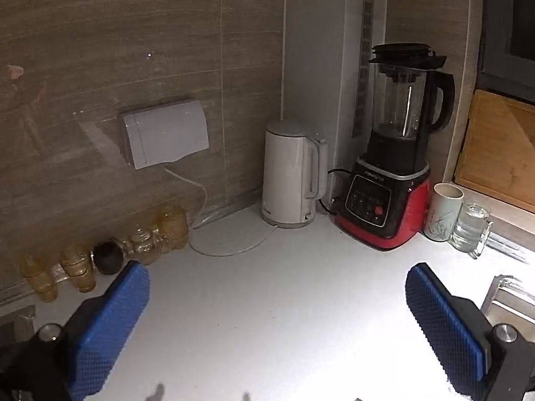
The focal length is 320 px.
Q: How far is the mug at (446,198) from the white kettle at (295,173)?
A: 15.1 inches.
Q: the depth at the red appliance?
A: 28.1 inches.
Q: How long is the white kettle in actual size?
A: 10.4 inches.
